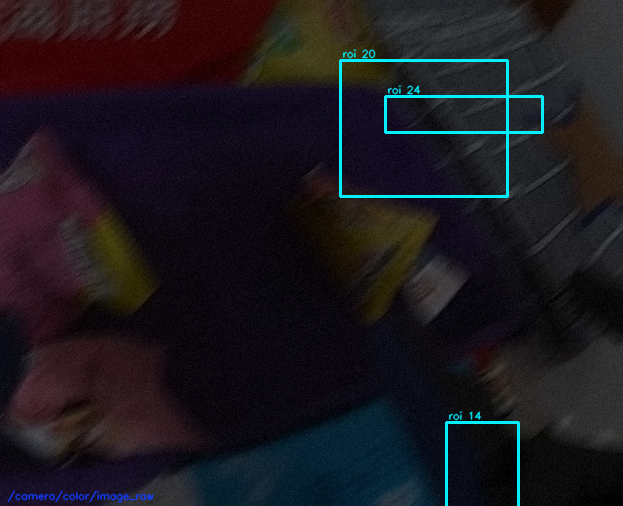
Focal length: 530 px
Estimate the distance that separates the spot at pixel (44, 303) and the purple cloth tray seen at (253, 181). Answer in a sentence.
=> I get 16.6 cm.
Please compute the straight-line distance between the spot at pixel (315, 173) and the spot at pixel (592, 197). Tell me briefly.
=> Somewhere around 30.1 cm.
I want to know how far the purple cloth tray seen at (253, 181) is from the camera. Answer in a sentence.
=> I'd estimate 32.9 cm.
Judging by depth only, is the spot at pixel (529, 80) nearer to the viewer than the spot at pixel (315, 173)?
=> no
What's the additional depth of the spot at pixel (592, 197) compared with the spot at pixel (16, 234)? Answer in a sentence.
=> The gap is 28.1 cm.
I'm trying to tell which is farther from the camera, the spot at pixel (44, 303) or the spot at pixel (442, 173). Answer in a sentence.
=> The spot at pixel (442, 173), it's more distant.
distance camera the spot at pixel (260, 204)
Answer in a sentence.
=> That's 32.4 cm.
